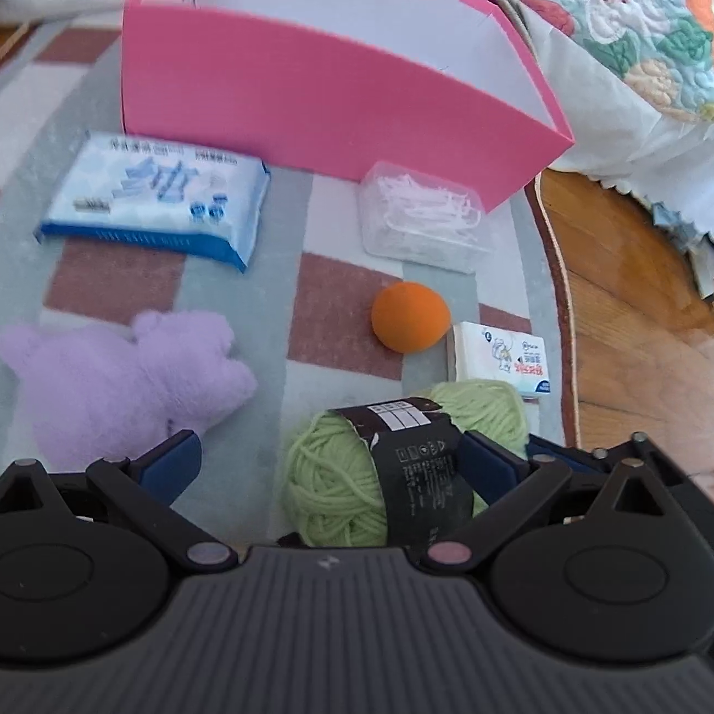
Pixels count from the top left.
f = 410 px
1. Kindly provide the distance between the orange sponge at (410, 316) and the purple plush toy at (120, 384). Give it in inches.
Roughly 6 inches.
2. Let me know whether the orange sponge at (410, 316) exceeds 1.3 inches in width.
Yes.
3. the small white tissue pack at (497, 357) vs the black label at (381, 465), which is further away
The small white tissue pack.
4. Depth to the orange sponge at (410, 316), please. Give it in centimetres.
Roughly 21 centimetres.
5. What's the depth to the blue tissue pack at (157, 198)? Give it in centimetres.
Roughly 19 centimetres.
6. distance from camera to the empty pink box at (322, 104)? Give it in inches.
Roughly 8 inches.
